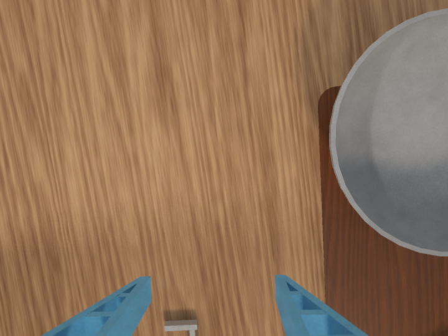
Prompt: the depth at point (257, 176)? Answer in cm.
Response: ~24.6 cm

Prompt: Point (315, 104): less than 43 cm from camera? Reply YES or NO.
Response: YES

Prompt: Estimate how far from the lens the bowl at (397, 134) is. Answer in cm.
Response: ~23.6 cm

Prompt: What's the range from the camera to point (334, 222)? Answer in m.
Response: ~0.246 m

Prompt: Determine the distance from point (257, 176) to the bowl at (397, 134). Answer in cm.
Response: ~10.7 cm

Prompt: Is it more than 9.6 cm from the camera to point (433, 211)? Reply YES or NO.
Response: YES

